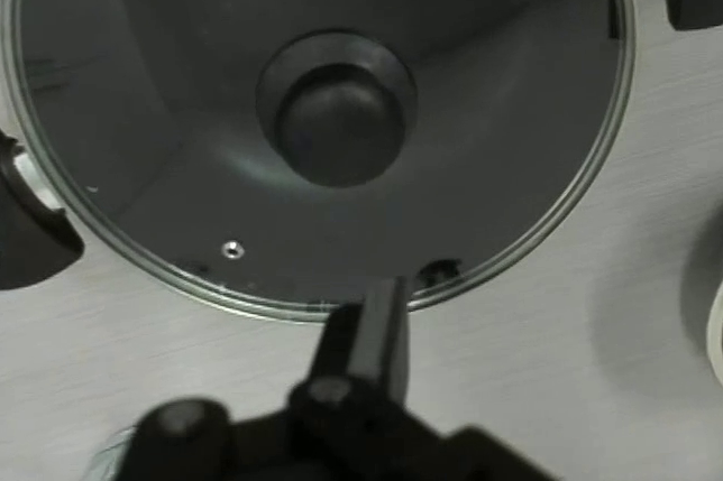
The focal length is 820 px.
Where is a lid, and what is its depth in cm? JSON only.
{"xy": [485, 147], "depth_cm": 36.7}
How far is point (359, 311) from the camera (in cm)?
14.3
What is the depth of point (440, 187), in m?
0.376
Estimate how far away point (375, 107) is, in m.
0.312
